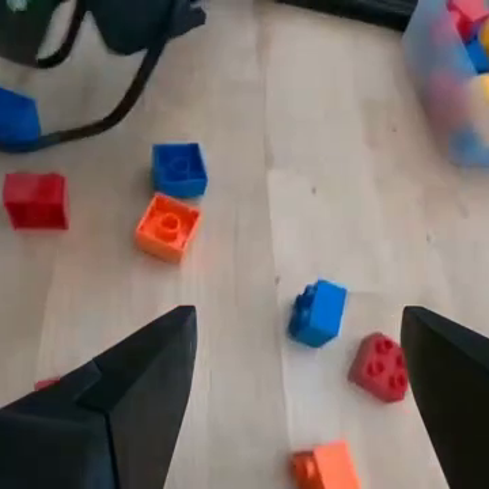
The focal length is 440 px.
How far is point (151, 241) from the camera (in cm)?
26.8
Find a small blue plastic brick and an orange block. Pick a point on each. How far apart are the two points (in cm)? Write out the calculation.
Small blue plastic brick: pixel (317, 314), depth ~ 26.0 cm
Orange block: pixel (169, 222), depth ~ 27.6 cm
Offset in the image plane ~ 10.6 cm
Depth offset = 27.6 - 26.0 = 1.6 cm
Straight-line distance = sqrt(offset in the image plane**2 + depth offset**2) = sqrt(10.6**2 + 1.6**2) = 10.7 cm
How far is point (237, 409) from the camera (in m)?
0.254
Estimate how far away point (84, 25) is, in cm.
35.7
